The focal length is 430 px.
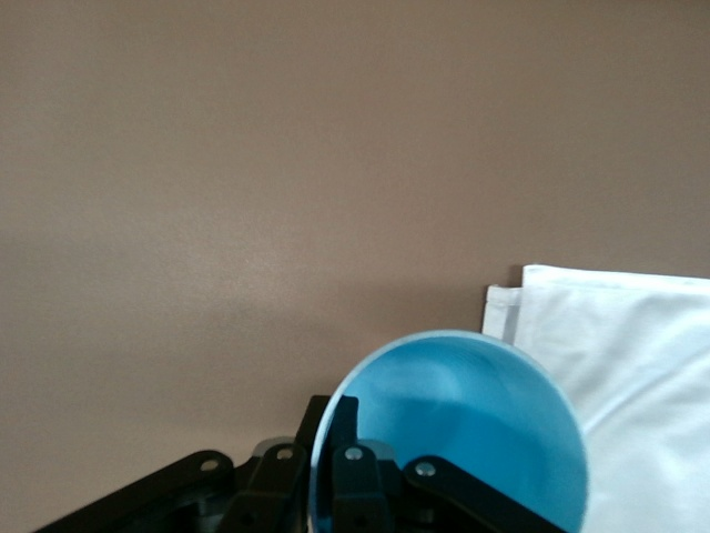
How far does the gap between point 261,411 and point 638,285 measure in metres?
0.235

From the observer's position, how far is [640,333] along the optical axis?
250 mm

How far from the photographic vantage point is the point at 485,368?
167 mm

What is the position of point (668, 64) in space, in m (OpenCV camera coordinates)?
(0.190, -0.126, 0.261)

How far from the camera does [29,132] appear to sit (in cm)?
26.3

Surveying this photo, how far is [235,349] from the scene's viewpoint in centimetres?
25.5

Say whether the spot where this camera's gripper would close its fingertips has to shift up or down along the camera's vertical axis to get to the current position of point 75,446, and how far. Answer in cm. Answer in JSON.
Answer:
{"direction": "down", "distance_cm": 4.2}

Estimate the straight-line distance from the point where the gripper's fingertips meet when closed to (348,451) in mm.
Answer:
48

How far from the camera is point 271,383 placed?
10.00 inches

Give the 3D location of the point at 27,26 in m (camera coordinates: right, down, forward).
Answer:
(-0.206, -0.153, 0.267)

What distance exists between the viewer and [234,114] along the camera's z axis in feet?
0.862

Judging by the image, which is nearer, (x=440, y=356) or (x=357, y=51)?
(x=440, y=356)

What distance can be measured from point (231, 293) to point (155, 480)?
0.523ft

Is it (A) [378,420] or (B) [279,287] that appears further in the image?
(B) [279,287]

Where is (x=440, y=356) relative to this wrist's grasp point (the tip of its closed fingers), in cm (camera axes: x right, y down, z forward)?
(4.5, -2.6, 1.6)

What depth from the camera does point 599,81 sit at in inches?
10.29

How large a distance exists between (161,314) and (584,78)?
0.966 feet

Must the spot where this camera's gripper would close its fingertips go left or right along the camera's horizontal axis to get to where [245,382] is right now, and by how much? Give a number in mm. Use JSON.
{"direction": "left", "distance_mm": 56}

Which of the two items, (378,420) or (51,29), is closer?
(378,420)

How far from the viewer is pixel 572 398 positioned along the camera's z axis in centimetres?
24.8

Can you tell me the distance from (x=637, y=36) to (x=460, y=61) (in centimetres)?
11.0

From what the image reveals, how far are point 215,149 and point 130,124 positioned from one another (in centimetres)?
5.6

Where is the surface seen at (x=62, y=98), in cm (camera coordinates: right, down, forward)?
(-18.3, -10.7, 26.4)

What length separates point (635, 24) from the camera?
0.263 metres

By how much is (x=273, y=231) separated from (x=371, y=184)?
65 millimetres
